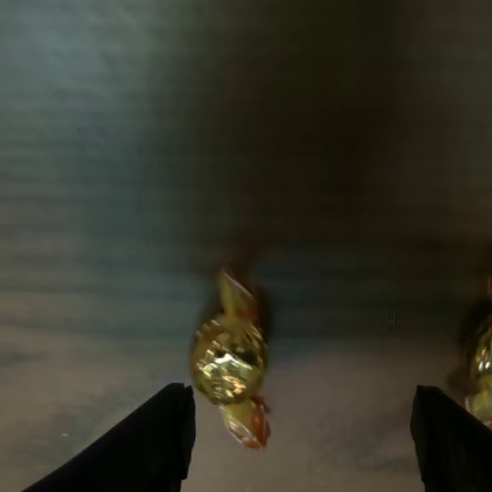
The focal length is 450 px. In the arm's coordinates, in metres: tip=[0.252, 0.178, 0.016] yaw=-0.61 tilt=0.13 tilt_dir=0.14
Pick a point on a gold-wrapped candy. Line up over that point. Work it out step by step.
Gold-wrapped candy: at (227, 353)
Where the gripper would land: (302, 317)
Gap right in the picture ≈ -0.020 m
Gap up in the picture ≈ -0.002 m
Picture right, in the arm's axes = (cos(yaw), sin(yaw)) = (cos(-0.61), sin(-0.61)) = (0.820, -0.573)
Picture up, in the arm's axes = (-sin(yaw), cos(yaw)) = (0.573, 0.820)
Move = gap right × picture right + gap up × picture up = -0.020 × (0.820, -0.573) + (-0.002) × (0.573, 0.820) = (-0.018, 0.010) m
Target = tip + move = (0.252, 0.178) + (-0.018, 0.010) = (0.234, 0.188) m
Length of the move = √((-0.018)² + 0.010²) = 0.021 m
Lined up before moving (within 0.02 m)? 0.021 ≥ 0.02, so no
